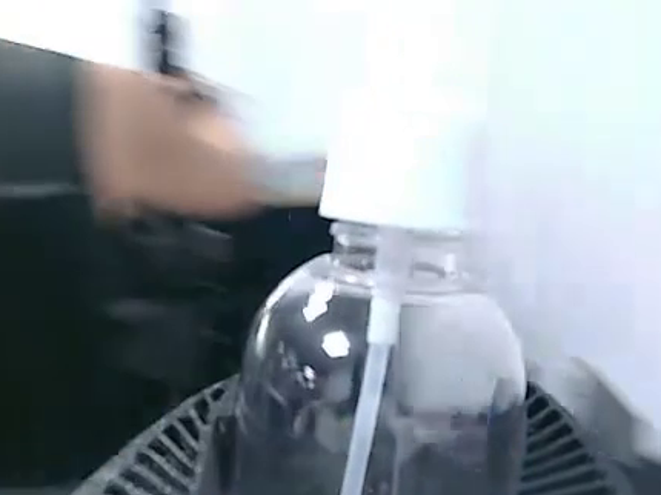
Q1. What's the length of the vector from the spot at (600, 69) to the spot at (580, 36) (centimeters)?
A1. 6.1cm

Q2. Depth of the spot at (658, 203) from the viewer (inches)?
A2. 34.6in

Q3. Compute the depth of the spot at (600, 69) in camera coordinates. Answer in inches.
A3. 37.1in

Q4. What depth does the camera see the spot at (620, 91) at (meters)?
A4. 0.915m

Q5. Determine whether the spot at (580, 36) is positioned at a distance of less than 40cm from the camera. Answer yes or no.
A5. no

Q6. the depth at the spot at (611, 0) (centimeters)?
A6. 91.1cm

